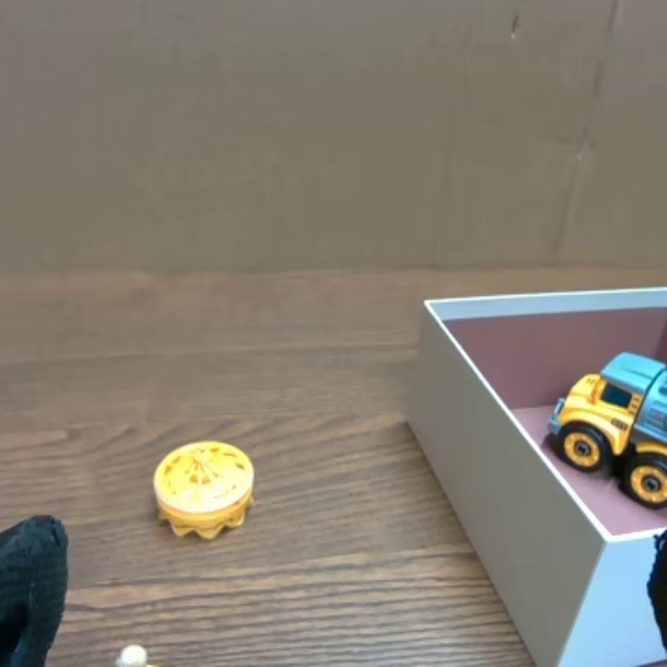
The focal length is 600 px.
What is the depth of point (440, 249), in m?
0.64
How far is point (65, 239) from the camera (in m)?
0.56
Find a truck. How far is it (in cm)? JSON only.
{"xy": [651, 423], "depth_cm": 34.4}
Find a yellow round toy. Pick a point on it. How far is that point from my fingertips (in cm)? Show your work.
Where the fingertips would meet: at (356, 549), depth ~ 9.5 cm
Yellow round toy: at (206, 471), depth ~ 31.8 cm
Forward = object depth - fingertip depth = 31.8 - 9.5 = 22.3 cm
Right of the fingertips ~ -8.2 cm
Down from the fingertips ~ 3.8 cm
Total distance = sqrt(forward**2 + right**2 + down**2) = sqrt(22.3**2 + (-8.2)**2 + 3.8**2) = 24.1 cm
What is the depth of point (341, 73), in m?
0.54
